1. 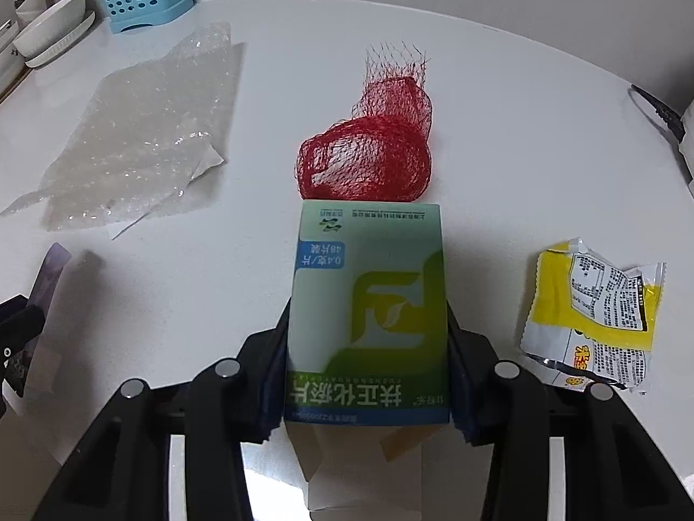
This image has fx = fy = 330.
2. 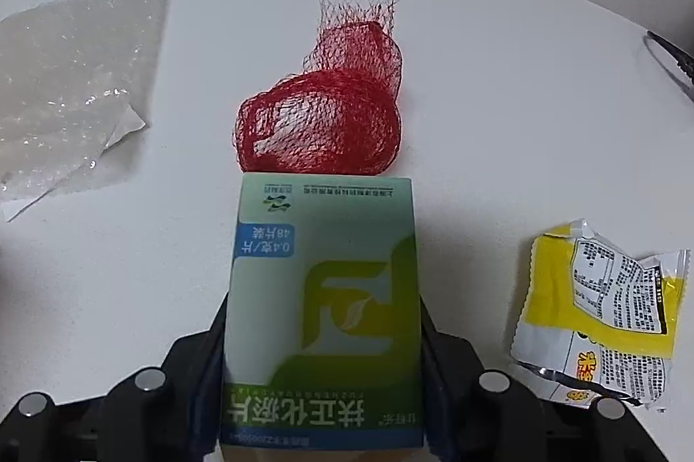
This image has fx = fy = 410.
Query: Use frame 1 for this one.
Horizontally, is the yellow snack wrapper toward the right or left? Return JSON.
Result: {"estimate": "right"}
